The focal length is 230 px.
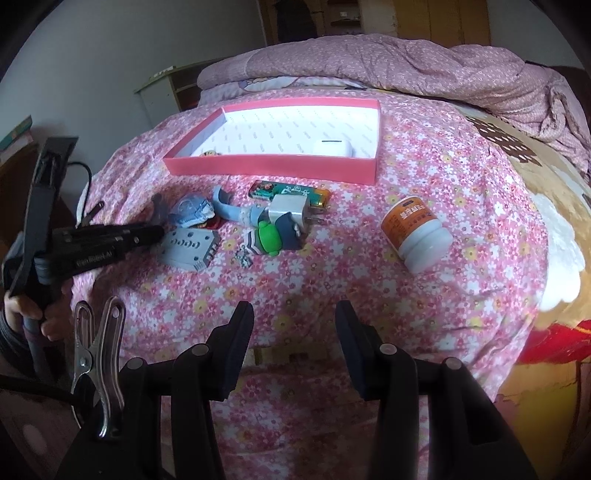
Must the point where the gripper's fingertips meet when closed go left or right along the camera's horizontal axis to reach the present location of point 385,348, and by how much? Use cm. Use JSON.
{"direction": "right", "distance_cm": 3.2}

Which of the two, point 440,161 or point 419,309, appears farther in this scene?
point 440,161

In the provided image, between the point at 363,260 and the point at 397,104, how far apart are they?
17.50 inches

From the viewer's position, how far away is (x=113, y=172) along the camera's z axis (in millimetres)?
347

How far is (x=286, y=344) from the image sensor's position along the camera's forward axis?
0.456ft

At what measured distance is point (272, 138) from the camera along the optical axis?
0.960 ft

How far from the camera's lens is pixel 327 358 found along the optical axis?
129 millimetres

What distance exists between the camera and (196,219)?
0.196 metres

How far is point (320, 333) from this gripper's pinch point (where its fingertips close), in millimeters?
27

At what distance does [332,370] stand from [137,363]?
0.108 meters

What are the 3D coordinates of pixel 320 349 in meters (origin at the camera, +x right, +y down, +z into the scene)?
(0.015, 0.064, 0.133)

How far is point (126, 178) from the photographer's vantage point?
0.327 m

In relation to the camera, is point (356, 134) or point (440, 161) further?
point (356, 134)

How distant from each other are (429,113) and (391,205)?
0.333 meters

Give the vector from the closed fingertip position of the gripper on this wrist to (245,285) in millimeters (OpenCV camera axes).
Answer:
(-41, -7, 43)

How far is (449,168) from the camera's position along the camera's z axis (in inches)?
7.63

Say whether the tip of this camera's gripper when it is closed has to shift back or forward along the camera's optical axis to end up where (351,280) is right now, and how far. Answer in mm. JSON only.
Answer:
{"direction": "forward", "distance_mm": 30}

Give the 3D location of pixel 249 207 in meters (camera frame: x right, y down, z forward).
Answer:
(-0.041, -0.035, 0.192)

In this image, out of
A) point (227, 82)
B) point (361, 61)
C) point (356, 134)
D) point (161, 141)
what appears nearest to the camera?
point (356, 134)

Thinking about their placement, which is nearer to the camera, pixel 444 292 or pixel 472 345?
pixel 472 345

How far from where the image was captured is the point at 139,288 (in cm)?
18.3

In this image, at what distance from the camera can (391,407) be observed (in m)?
0.049

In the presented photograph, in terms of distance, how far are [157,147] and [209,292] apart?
1.215 ft

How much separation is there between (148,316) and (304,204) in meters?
0.167

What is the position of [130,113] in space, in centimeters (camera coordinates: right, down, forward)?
(-120.7, -98.0, 110.5)

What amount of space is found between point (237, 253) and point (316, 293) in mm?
77

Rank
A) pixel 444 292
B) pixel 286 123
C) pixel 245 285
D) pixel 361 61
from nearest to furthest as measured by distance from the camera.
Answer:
1. pixel 444 292
2. pixel 245 285
3. pixel 286 123
4. pixel 361 61
